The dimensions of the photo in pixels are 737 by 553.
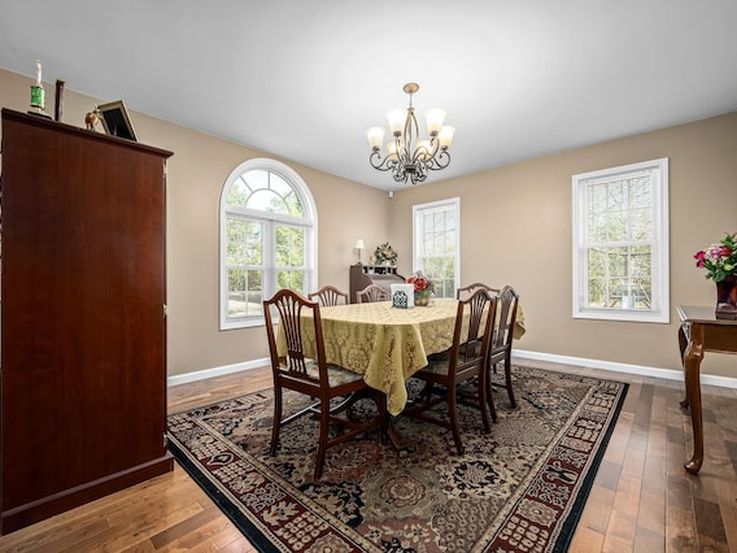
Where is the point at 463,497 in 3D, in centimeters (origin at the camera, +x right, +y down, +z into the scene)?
(45, 105, 166)

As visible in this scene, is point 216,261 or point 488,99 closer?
point 488,99

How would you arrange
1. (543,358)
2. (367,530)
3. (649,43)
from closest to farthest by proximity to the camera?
(367,530) < (649,43) < (543,358)

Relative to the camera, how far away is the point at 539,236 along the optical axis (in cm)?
452

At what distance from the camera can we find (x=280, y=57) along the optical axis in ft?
8.01

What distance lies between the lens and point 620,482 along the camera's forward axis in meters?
1.81

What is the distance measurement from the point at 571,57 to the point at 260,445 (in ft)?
11.0

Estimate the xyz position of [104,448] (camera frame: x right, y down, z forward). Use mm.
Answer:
(-1294, 841, 1656)

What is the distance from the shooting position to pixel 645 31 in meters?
2.25

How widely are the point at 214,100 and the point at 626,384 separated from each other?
465 centimetres

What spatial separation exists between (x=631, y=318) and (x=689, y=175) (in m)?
1.55

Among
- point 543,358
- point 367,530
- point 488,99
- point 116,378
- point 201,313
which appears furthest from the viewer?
point 543,358

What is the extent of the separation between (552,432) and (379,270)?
11.4 ft

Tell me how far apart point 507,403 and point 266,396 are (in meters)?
2.09

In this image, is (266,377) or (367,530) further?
(266,377)

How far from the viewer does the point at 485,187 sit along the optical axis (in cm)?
497

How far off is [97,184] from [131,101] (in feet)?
6.30

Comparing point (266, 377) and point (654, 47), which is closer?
point (654, 47)

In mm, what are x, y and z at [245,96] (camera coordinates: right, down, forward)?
(-1067, -1557, 2965)

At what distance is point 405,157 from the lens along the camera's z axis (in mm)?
2818

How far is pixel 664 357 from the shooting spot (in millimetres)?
3686

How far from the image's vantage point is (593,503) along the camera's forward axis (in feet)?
5.36

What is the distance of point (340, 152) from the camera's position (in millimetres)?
4265
